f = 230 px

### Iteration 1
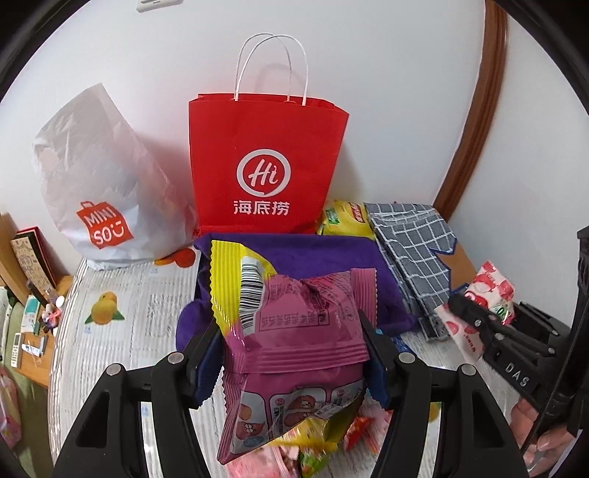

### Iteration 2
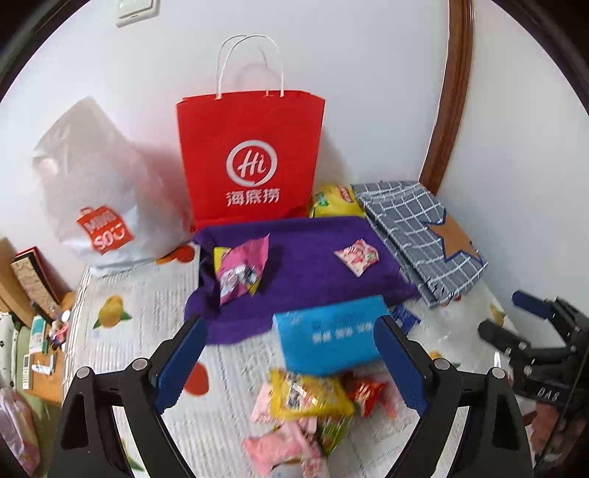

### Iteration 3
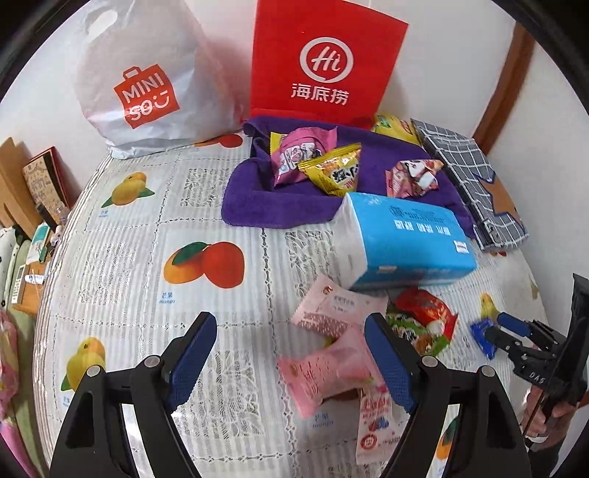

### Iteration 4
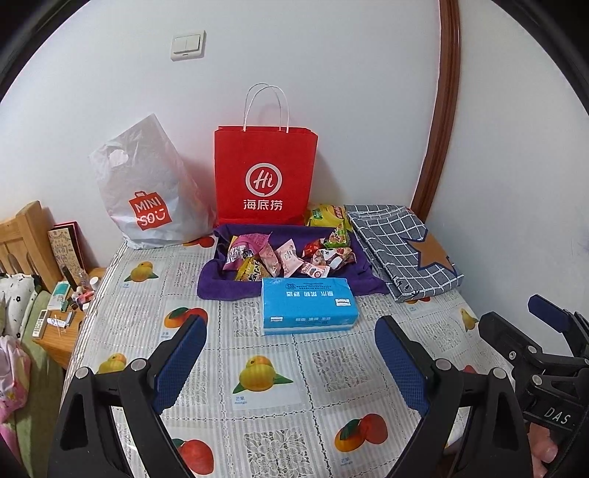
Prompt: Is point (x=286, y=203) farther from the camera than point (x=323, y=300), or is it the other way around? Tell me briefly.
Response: The farther one is point (x=286, y=203).

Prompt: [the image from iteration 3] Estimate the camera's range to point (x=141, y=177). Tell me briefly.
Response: Approximately 26.5 centimeters.

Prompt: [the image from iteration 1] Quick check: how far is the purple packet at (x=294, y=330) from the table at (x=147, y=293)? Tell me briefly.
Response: Close to 33.9 centimeters.

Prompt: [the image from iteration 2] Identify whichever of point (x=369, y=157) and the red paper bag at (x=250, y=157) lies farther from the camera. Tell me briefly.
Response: Point (x=369, y=157) is deeper.

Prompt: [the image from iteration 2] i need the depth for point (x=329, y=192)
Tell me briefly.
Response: Depth: 50.3 centimeters.

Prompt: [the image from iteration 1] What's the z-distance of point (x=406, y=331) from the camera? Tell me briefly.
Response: Roughly 34.5 centimeters.

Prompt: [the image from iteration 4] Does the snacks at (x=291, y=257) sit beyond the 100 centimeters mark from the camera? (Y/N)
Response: N

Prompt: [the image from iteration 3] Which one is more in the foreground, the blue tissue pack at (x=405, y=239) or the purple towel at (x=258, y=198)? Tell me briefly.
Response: Looks like the blue tissue pack.

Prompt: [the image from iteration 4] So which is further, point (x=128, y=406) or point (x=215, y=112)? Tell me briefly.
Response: Point (x=215, y=112) is further.

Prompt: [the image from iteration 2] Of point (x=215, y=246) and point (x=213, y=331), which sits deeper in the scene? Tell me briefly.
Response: Point (x=215, y=246), it's more distant.

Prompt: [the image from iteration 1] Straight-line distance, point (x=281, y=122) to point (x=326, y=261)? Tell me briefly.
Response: 26.1 centimeters or so.

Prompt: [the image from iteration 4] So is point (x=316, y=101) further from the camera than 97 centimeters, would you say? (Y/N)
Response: N

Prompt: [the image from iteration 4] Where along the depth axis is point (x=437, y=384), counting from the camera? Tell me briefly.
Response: 6.0 centimeters or so.

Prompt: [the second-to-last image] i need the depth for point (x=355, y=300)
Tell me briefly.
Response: Around 18.8 centimeters.

